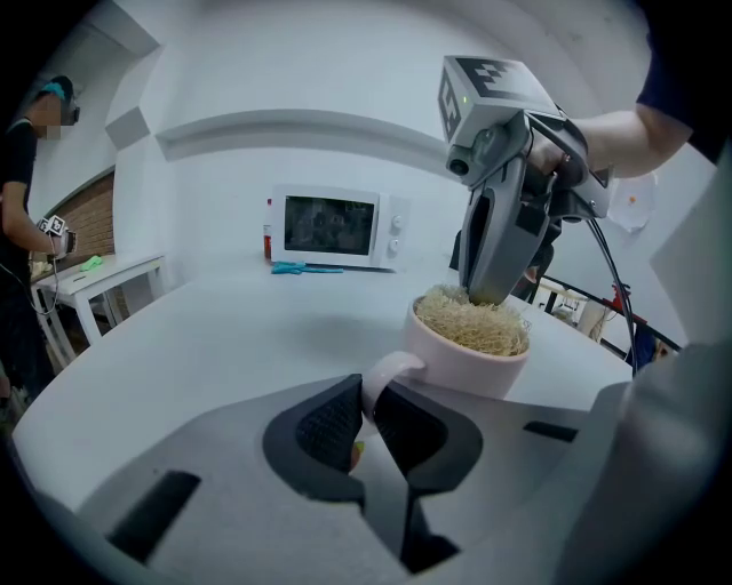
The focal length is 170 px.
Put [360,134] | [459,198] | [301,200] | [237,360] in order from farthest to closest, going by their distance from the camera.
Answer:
[459,198], [360,134], [301,200], [237,360]

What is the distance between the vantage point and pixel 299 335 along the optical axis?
0.713 ft

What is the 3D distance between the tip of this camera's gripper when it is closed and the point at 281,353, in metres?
0.126

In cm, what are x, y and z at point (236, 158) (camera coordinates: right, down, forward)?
(-72.7, -75.3, 68.8)

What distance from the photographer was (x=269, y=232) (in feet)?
1.895

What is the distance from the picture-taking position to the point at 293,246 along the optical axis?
19.72 inches

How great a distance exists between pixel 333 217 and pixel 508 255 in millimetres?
488

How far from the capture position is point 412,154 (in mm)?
860

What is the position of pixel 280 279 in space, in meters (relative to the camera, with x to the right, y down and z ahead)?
(-0.215, -0.031, 0.413)

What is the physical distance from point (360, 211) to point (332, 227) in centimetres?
10.0

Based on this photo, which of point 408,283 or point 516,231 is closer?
point 516,231

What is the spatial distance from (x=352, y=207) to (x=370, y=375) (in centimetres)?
49.7

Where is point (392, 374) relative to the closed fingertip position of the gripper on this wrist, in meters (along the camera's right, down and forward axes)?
(0.007, -0.007, -0.019)

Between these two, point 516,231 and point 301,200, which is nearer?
point 516,231

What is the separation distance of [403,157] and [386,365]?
1.155 m

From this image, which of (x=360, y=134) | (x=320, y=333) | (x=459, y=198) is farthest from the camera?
(x=459, y=198)

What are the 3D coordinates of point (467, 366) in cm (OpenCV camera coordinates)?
(5.6, 4.1, 8.3)

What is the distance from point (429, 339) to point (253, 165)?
3.828ft

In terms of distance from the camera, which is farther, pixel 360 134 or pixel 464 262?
pixel 360 134

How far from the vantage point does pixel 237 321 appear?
0.218 m

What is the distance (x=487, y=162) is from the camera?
0.094 m

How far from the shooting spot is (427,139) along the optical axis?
0.756 metres

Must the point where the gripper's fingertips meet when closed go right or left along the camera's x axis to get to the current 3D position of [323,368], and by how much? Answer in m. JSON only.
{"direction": "left", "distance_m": 0.053}

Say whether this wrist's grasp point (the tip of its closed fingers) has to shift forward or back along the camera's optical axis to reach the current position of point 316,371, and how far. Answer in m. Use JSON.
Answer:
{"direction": "forward", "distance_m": 0.055}

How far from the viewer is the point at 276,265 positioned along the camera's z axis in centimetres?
44.9

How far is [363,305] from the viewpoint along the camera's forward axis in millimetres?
330

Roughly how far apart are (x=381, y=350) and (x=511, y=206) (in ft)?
0.639
